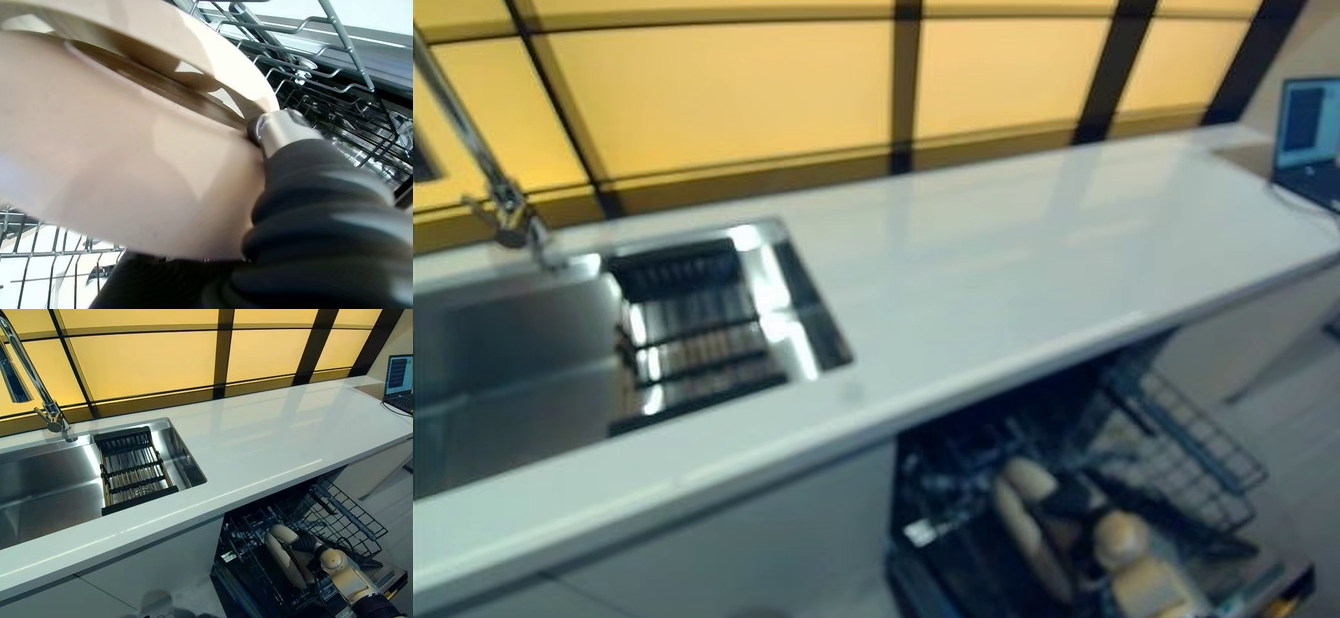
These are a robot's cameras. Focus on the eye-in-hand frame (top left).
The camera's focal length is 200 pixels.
Where along the depth axis is the spot at (x=138, y=133), counting from the camera? No need to be exact. Spell it out. -> Seven centimetres.
The spot at (x=142, y=194) is how far from the camera? No need to be exact. Spell it out. -> Seven centimetres.
Give the 3D distance separating the spot at (x=142, y=194) and the spot at (x=138, y=133). No need to be exact. Spell it out. -> Two centimetres.
Camera-to-spot at (x=133, y=195) range? No need to be exact. Spell it out. -> Seven centimetres.
